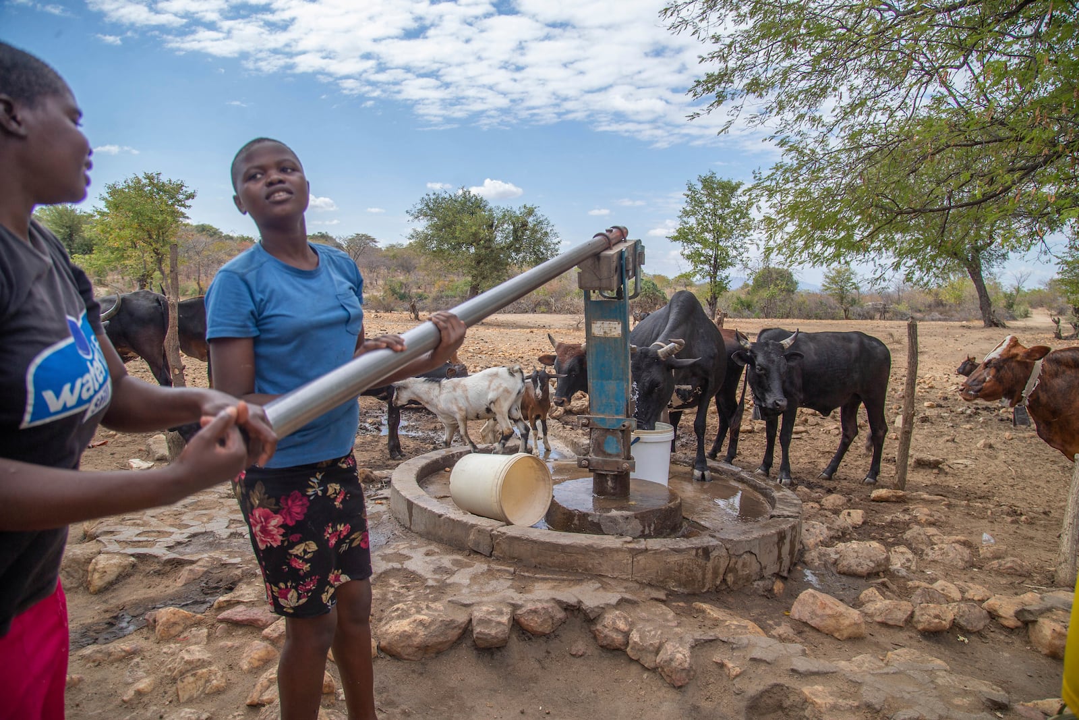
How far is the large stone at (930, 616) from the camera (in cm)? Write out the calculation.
Endpoints: (911, 618), (954, 618)
Actual size ≈ 25.5 cm
Size in pixels = 954 - 911 = 43 px
Focal length ≈ 650 px
Depth = focal length × actual size / size in pixels = 650 × 25.5 / 43 = 385.5 cm
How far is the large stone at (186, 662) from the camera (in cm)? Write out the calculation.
Endpoints: (165, 672), (210, 653)
Actual size ≈ 23.0 cm
Size in pixels = √((210 - 165)² + (672 - 653)²) = 49 px
Depth = focal length × actual size / size in pixels = 650 × 23.0 / 49 = 305.1 cm
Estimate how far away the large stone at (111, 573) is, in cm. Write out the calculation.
Endpoints: (88, 589), (134, 558)
Actual size ≈ 34.5 cm
Size in pixels = √((134 - 88)² + (589 - 558)²) = 55 px
Depth = focal length × actual size / size in pixels = 650 × 34.5 / 55 = 407.7 cm
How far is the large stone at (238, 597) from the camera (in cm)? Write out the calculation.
Endpoints: (213, 604), (265, 594)
Actual size ≈ 30.4 cm
Size in pixels = √((265 - 213)² + (604 - 594)²) = 53 px
Depth = focal length × actual size / size in pixels = 650 × 30.4 / 53 = 372.8 cm
